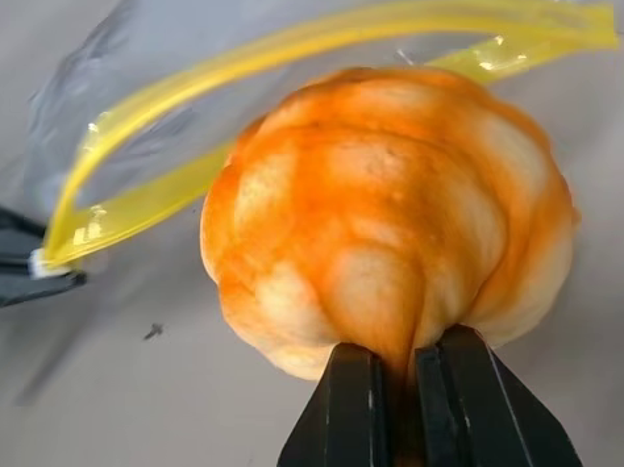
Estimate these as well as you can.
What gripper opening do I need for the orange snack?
around 2.6 inches
